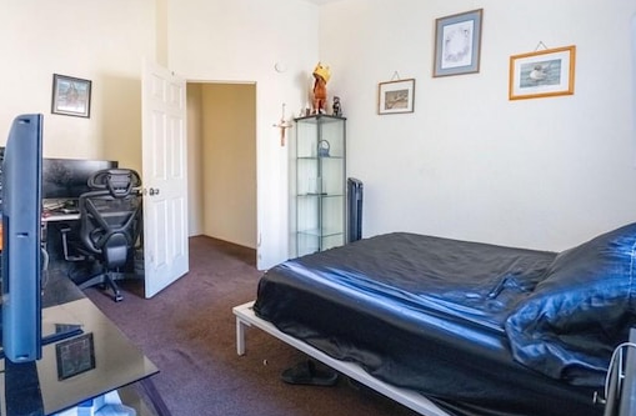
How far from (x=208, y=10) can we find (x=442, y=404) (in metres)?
3.72

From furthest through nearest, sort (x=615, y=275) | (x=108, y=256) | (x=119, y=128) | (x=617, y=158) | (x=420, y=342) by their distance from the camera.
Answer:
(x=119, y=128)
(x=108, y=256)
(x=617, y=158)
(x=420, y=342)
(x=615, y=275)

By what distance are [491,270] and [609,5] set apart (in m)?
2.03

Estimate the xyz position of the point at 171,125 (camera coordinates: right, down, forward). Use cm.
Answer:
(-132, -75, 350)

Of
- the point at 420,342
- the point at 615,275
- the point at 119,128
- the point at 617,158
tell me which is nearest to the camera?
the point at 615,275

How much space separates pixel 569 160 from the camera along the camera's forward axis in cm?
264

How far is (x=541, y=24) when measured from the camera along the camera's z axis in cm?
268

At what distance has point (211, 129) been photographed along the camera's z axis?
552cm

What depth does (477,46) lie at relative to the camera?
9.73ft

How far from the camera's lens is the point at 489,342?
4.27 feet

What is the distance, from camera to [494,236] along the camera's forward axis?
3.02 metres

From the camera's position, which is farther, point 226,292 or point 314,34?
point 314,34

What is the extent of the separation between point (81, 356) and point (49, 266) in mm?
2496

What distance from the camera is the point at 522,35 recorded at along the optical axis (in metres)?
2.76

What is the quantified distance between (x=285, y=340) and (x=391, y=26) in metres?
2.93

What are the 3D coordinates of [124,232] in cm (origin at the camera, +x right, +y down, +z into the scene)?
(-154, 19, 313)

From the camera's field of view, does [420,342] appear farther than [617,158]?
No

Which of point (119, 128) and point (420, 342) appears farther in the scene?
point (119, 128)

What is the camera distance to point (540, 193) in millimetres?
2785

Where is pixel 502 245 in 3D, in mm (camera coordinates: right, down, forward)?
(1473, 296, 2958)

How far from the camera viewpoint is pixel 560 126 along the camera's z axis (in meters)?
2.66

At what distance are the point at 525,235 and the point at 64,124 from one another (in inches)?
153

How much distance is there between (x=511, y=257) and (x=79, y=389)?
220 cm
